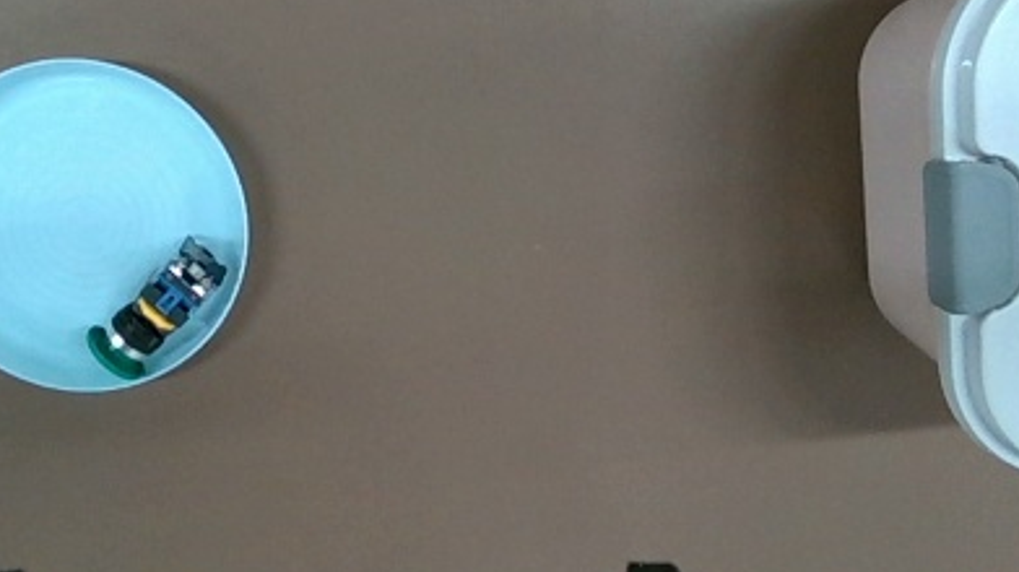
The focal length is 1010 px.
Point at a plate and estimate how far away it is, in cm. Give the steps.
Location: (63, 180)
Endpoints: (77, 61), (77, 391)
Size in the image = 391 - 61 = 330 px
True size ≈ 18.3 cm
Depth = focal length × true size / size in the image = 1010 × 18.3 / 330 = 56.0 cm
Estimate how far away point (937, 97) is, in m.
0.406
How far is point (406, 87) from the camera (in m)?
0.552
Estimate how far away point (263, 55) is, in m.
0.549
